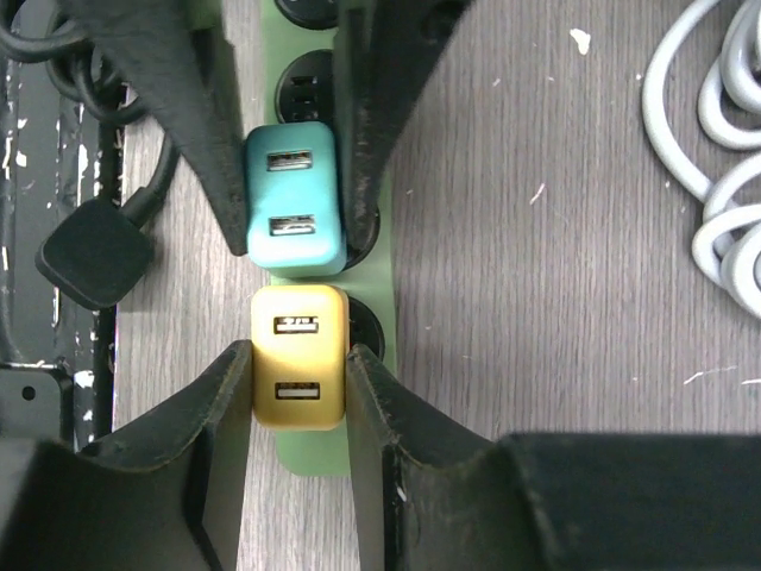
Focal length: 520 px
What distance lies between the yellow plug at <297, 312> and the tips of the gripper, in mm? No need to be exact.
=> 16
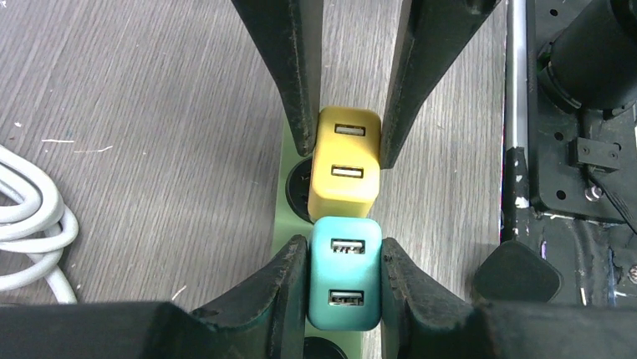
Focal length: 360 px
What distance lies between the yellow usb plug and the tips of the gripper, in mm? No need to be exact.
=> 27
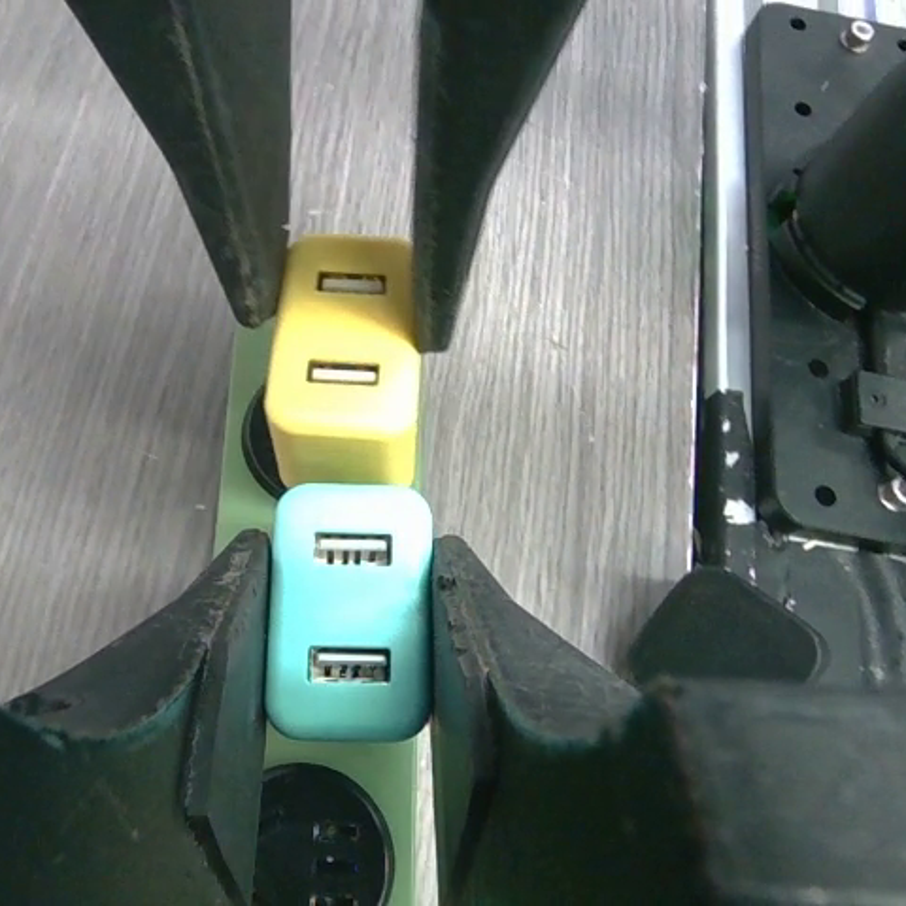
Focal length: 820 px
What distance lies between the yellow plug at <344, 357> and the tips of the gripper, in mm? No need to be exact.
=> 37
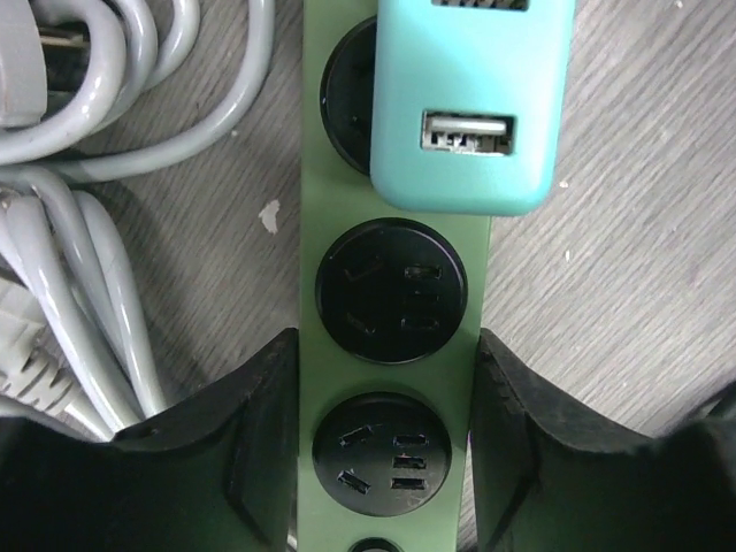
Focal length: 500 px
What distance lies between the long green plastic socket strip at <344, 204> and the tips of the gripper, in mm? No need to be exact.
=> 51
